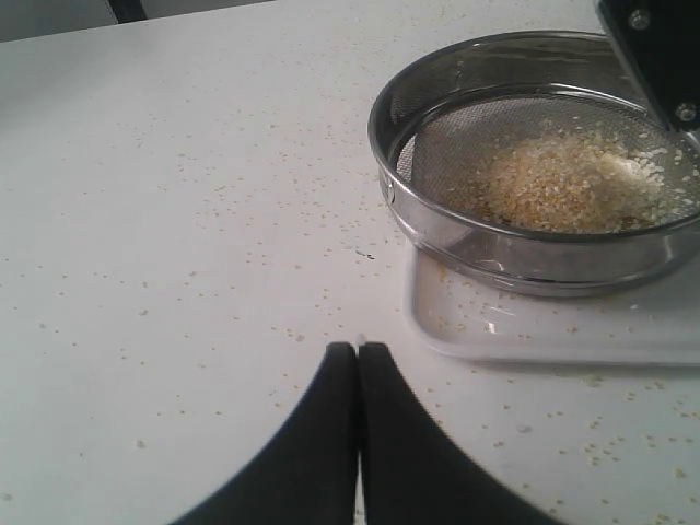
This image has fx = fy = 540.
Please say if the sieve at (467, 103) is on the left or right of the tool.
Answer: right
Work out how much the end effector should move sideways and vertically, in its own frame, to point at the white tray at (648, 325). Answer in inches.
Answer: 5.6 to the right and 2.4 down
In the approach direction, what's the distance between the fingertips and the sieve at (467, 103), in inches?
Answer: 11.8
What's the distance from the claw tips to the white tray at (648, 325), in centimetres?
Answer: 20.3
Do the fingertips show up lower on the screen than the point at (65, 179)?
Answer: yes
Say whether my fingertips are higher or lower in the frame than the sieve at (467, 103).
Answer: lower
